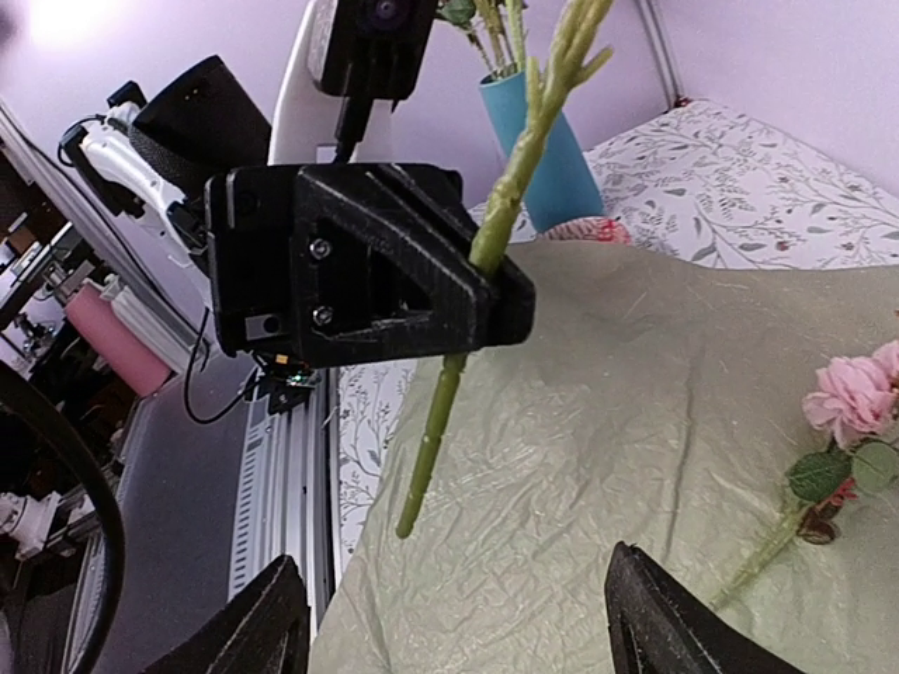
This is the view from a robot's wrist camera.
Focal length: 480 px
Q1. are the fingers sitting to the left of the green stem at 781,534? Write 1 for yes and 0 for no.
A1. 1

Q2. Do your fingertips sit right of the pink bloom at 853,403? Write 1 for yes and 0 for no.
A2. 0

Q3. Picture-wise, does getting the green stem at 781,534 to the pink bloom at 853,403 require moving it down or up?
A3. up

